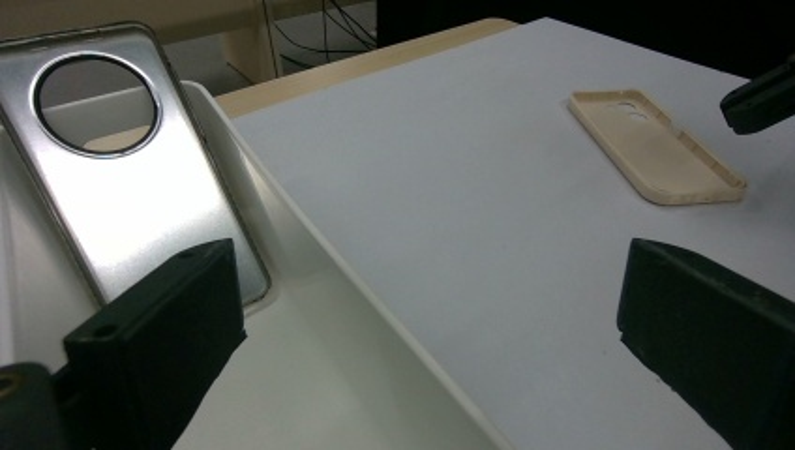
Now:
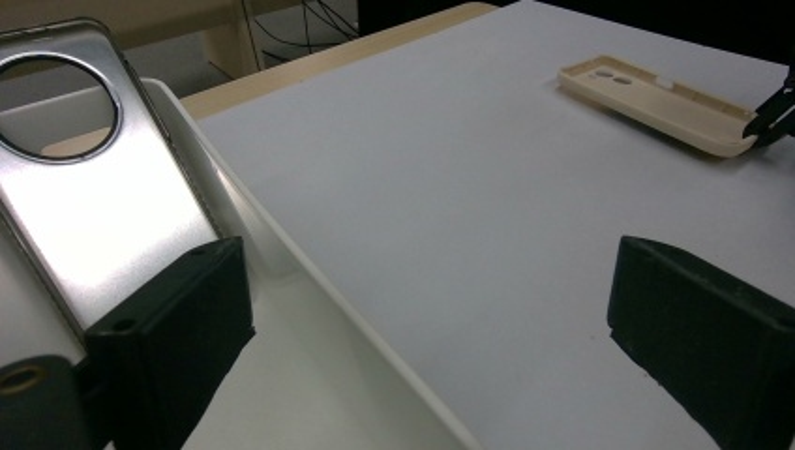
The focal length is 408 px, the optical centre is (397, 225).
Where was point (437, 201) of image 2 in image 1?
[452, 211]
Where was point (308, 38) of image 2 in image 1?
[326, 44]
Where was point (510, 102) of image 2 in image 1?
[526, 118]
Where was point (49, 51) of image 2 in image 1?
[98, 51]
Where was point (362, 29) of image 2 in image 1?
[380, 38]
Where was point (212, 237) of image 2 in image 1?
[238, 234]
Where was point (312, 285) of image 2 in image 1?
[341, 283]
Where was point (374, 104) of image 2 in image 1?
[393, 113]
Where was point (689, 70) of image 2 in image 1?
[703, 95]
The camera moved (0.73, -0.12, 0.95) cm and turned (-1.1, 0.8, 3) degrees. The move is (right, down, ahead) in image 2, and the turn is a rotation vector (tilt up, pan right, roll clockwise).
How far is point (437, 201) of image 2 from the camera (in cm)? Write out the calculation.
Match in image 1: (452, 211)
Lens distortion: small
Corrected for the turn = (452, 211) rotated by (1.1, -0.8, -3) degrees = (445, 200)
Shift in x = 445 - 437 = 8 px, too small to triangulate
Estimated depth ≈ 29.1 cm
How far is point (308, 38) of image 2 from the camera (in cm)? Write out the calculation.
Match in image 1: (326, 44)
Lens distortion: small
Corrected for the turn = (326, 44) rotated by (1.1, -0.8, -3) degrees = (310, 38)
Shift in x = 310 - 308 = 2 px, too small to triangulate
Estimated depth ≈ 199.2 cm
